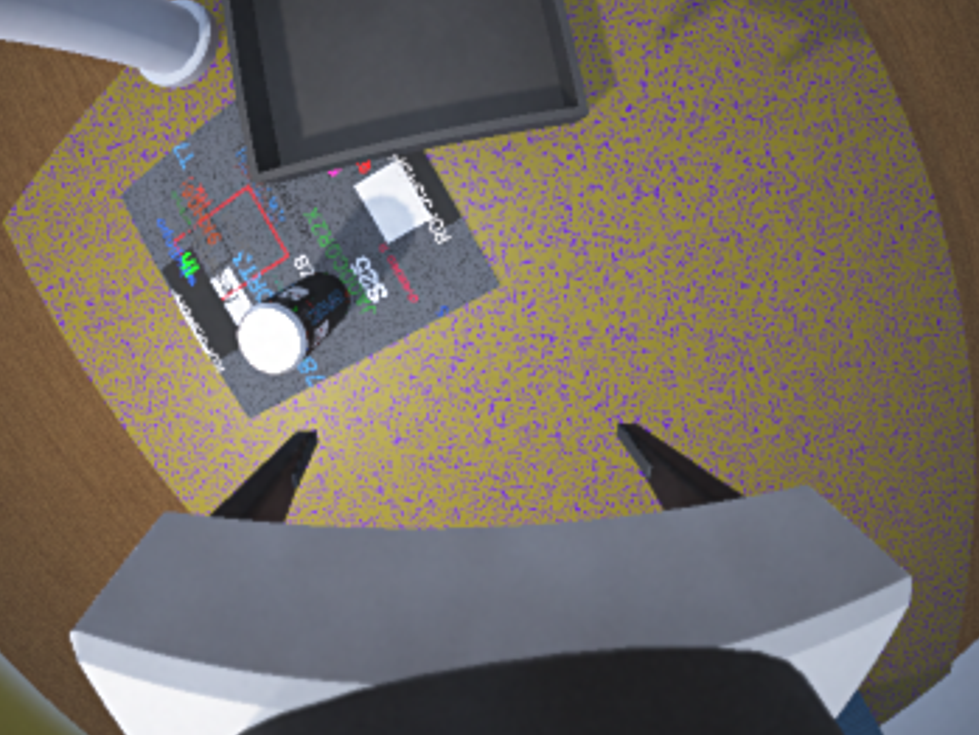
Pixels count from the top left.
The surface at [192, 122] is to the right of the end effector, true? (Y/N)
N
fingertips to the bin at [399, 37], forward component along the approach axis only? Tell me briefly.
0.310 m in the pointing direction.
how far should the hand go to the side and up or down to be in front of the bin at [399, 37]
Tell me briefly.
About 0.040 m left and 0.214 m up.
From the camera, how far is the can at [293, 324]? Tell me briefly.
Approximately 0.339 m.
